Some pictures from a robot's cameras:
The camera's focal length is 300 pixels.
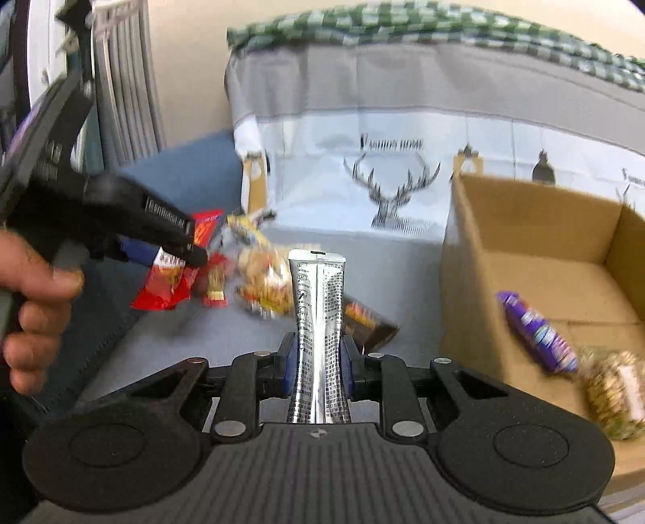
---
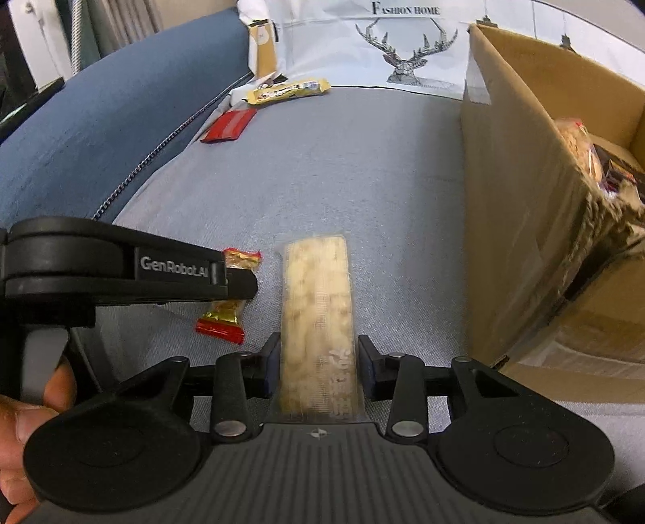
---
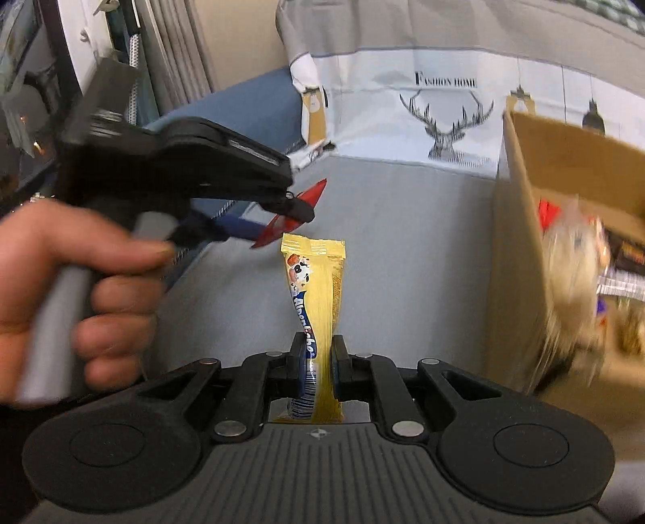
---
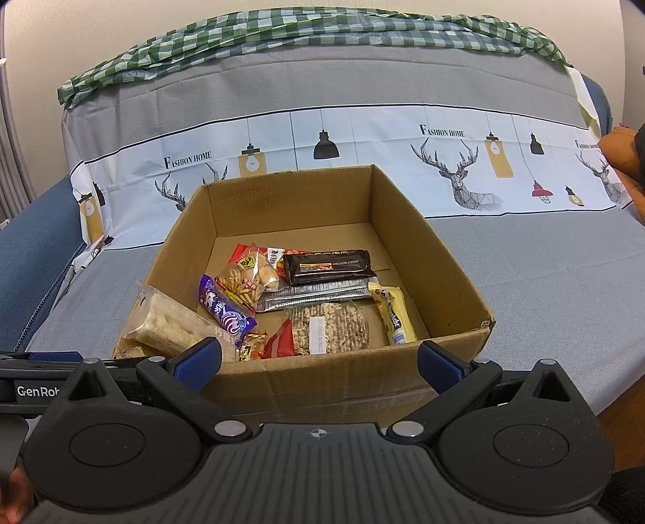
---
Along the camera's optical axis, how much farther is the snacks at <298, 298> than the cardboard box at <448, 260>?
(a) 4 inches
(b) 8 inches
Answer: a
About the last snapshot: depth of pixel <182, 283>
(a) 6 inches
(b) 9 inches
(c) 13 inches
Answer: c
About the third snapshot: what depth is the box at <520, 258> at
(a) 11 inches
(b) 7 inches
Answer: b
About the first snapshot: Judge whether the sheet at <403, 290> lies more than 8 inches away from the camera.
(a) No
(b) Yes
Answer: b
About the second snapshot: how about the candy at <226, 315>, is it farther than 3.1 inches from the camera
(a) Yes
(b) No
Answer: a
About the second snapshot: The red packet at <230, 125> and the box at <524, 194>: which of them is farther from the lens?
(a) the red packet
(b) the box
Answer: a
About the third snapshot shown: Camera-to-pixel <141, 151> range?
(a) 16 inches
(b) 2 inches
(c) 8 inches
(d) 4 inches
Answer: d
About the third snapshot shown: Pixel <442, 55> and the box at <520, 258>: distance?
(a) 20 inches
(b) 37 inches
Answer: a
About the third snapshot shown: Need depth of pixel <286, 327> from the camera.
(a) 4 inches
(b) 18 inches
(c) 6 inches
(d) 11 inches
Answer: d
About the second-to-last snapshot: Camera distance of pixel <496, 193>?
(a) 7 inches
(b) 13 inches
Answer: b
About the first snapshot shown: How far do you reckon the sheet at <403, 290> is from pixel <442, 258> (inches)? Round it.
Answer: 3 inches
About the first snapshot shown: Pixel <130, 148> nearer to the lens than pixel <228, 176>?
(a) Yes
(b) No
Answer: b
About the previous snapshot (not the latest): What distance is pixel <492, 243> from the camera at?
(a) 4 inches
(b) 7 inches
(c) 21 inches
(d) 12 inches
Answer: d
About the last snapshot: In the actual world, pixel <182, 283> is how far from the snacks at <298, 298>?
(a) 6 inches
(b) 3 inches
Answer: a
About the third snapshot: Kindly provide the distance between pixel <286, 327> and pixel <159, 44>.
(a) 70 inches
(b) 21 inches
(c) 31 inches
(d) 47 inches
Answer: c
